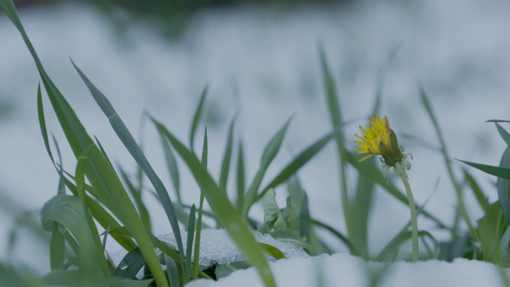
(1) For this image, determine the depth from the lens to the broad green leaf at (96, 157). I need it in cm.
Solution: 24.3 centimeters
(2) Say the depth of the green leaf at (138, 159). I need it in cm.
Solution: 25.4 centimeters
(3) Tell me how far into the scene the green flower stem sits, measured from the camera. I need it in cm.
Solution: 25.3 centimeters
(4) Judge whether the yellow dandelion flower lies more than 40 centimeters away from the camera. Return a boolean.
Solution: false
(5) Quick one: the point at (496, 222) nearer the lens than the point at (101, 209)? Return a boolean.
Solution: false
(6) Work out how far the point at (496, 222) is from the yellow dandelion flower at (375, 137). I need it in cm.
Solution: 12.2 centimeters
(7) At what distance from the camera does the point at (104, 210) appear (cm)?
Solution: 26.9 centimeters
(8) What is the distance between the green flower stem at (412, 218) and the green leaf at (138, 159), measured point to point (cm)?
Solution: 14.6 centimeters
